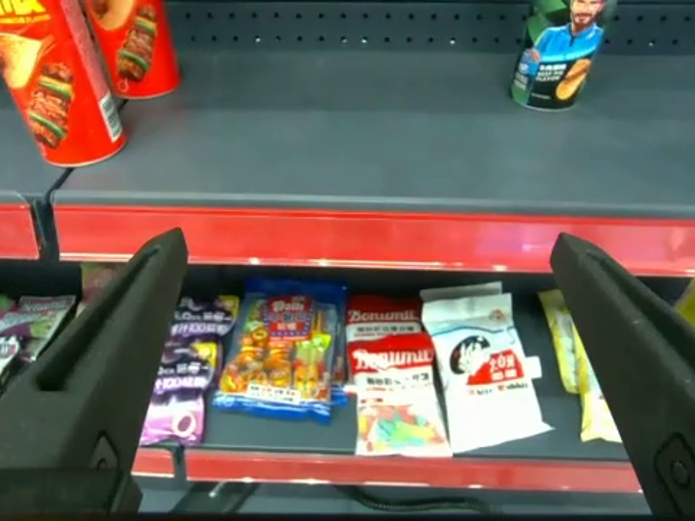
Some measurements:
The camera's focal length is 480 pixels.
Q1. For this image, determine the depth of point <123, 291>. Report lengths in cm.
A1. 10.3 centimeters

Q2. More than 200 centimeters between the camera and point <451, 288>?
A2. No

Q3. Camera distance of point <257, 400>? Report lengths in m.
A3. 0.656 meters

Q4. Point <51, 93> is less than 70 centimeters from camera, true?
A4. Yes

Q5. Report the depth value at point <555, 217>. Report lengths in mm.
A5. 333 millimeters

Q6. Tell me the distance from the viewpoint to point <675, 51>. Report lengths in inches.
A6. 21.9 inches

